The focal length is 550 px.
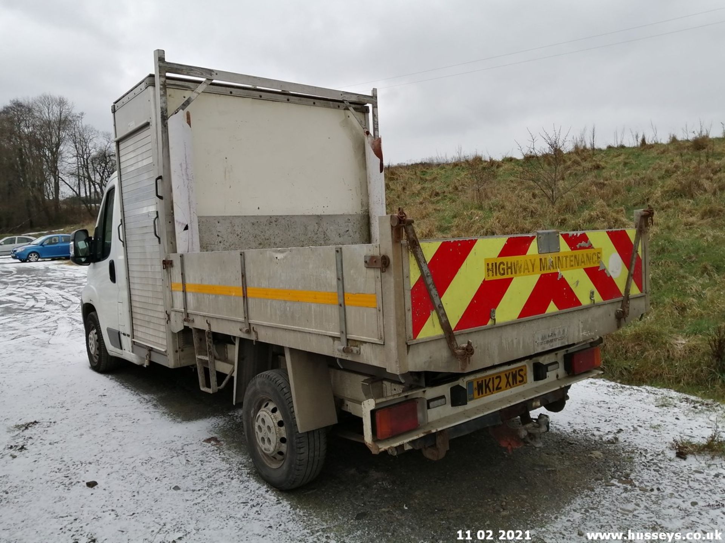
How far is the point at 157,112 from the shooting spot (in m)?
4.78

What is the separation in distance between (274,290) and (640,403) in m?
3.60

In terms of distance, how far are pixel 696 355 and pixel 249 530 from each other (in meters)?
4.74

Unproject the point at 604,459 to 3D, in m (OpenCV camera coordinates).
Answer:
(1.74, 1.35, 3.96)

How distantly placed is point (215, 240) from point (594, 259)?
10.5 ft

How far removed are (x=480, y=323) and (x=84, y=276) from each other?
1983cm

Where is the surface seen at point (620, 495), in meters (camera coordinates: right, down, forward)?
(1.61, 1.40, 3.44)

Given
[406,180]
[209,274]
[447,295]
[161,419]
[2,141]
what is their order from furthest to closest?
[2,141] > [406,180] > [161,419] > [209,274] > [447,295]

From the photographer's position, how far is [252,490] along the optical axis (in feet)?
12.0

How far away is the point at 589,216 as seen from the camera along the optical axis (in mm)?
11000

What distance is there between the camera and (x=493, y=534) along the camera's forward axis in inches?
120

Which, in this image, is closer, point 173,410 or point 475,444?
point 475,444

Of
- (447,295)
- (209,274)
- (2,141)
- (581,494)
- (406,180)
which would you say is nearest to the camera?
(447,295)

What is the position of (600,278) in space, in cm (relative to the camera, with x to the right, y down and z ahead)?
(161, 5, 371)

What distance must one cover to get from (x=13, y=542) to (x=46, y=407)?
2758 mm

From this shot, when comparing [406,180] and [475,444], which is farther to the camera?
[406,180]

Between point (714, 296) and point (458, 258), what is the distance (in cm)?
568

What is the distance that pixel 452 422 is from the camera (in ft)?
10.2

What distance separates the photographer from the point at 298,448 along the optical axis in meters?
3.45

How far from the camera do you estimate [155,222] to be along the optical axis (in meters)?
4.92

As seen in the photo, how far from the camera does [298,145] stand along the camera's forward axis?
5488mm

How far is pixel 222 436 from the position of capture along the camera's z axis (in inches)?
184

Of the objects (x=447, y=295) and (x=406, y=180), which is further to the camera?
(x=406, y=180)
